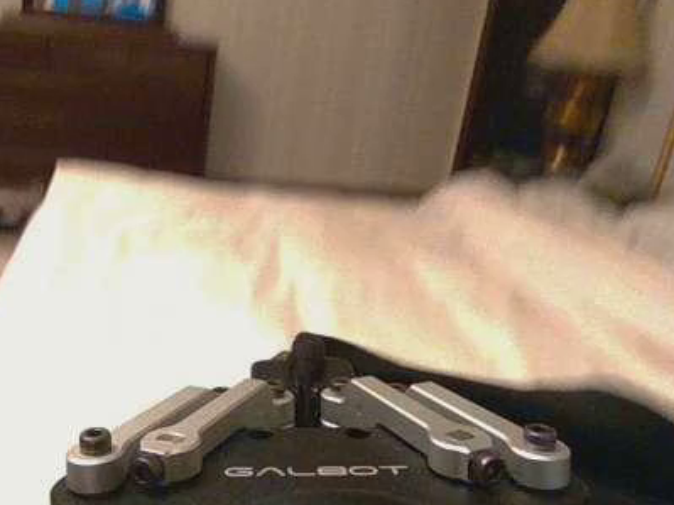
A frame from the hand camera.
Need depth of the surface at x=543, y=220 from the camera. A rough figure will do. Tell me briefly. The depth is 1.6 m.
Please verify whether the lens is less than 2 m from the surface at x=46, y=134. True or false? False.
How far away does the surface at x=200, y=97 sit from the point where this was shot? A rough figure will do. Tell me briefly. Approximately 2.9 m.
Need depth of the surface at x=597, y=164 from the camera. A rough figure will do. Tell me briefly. Close to 2.5 m.
